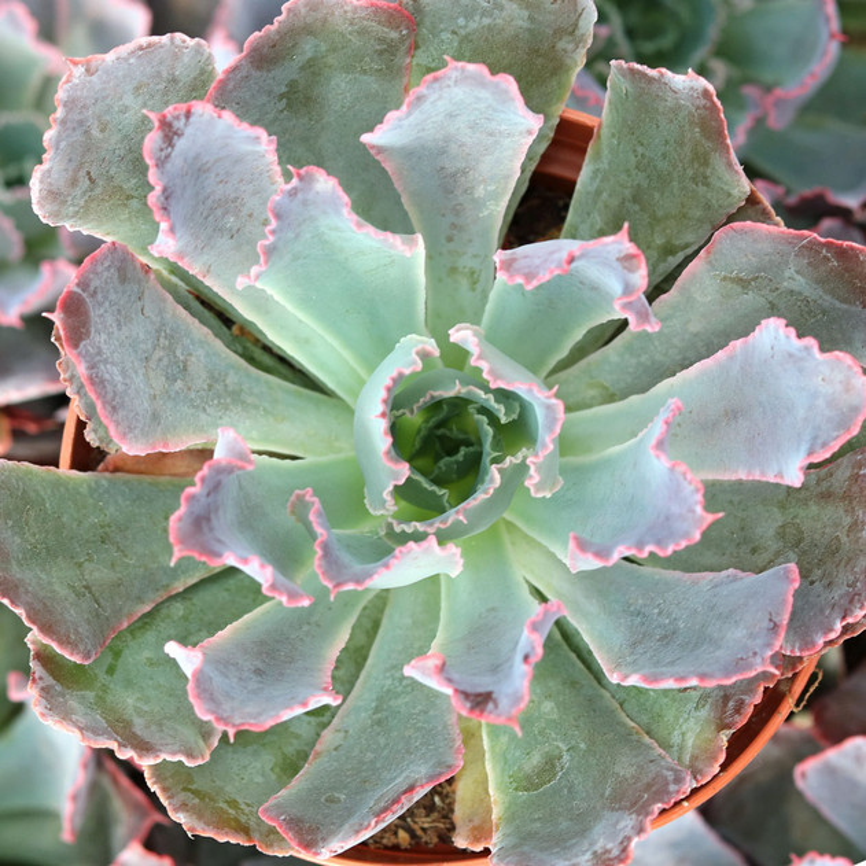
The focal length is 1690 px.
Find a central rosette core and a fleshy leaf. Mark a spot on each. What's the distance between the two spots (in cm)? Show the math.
Central rosette core: pixel (452, 438), depth ≈ 32.4 cm
Fleshy leaf: pixel (457, 179), depth ≈ 30.7 cm
Gap in the image plane ≈ 4.7 cm
Depth gap = 32.4 − 30.7 = 1.7 cm
Total distance = √(gap in the image plane² + depth gap²) = √(4.7² + 1.7²) = 5.0 cm
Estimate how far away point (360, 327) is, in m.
0.32
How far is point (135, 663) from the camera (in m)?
0.32
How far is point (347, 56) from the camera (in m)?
0.32
